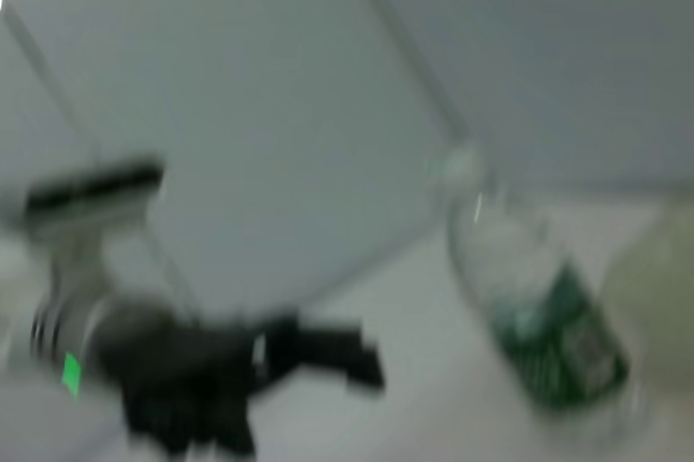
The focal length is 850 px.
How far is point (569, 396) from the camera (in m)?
0.441
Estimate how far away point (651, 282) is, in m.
0.503
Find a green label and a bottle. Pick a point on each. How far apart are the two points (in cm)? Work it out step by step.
Green label: pixel (568, 360), depth ≈ 43.6 cm
Bottle: pixel (523, 285), depth ≈ 43.6 cm
Offset across the image ≈ 4.4 cm
Depth offset = 43.6 − 43.6 = 0.0 cm
Total distance = √(offset across the image² + depth offset²) = √(4.4² + 0.0²) = 4.4 cm
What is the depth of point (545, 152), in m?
0.830
